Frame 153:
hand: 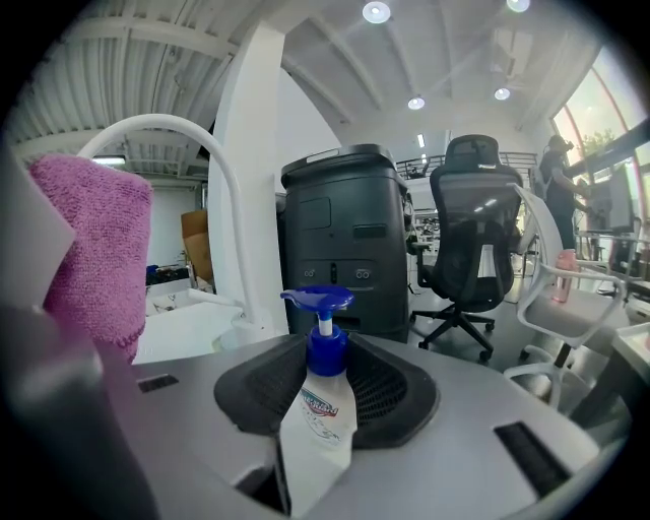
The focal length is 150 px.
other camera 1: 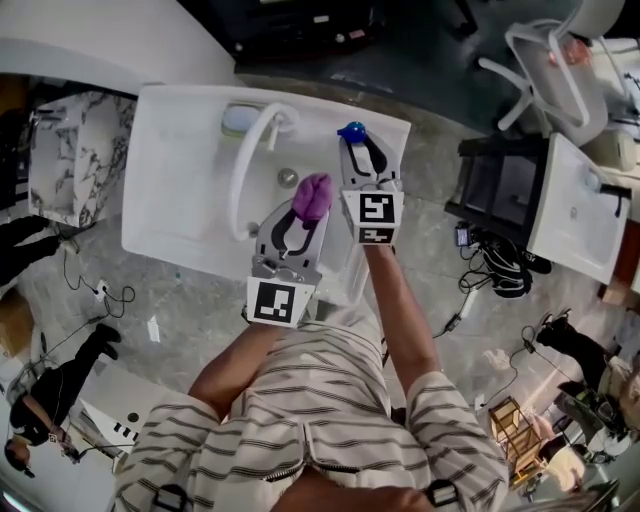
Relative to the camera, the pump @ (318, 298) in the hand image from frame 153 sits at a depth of 10.0 centimeters.
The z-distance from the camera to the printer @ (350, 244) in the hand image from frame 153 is 57.1 centimeters.
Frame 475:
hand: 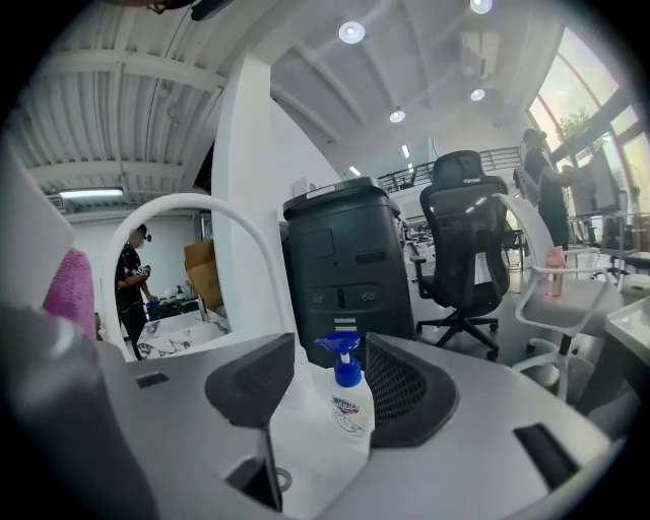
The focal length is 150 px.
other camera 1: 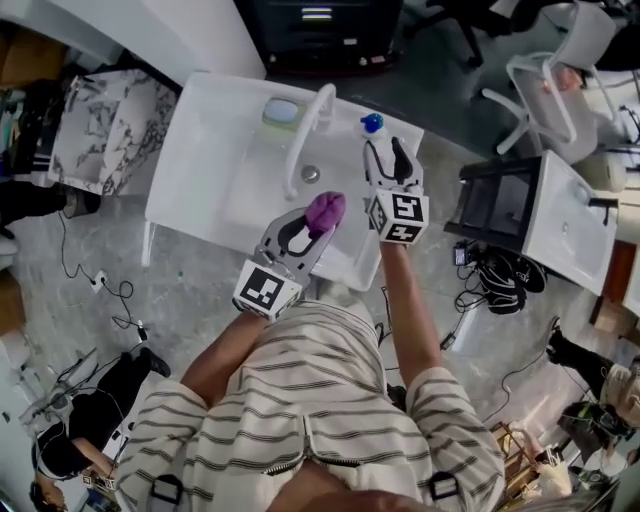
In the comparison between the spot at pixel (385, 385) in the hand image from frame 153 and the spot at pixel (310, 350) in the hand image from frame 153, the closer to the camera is the spot at pixel (385, 385) in the hand image from frame 153.
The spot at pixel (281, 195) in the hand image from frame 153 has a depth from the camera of 74.8 centimeters.
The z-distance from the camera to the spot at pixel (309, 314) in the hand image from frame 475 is 70.9 centimeters.
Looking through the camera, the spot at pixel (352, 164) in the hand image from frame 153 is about 51.5 centimeters away.
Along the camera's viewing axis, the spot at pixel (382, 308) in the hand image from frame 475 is 59.9 centimeters out.
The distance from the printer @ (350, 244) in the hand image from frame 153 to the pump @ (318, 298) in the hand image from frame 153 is 48.8 centimeters.
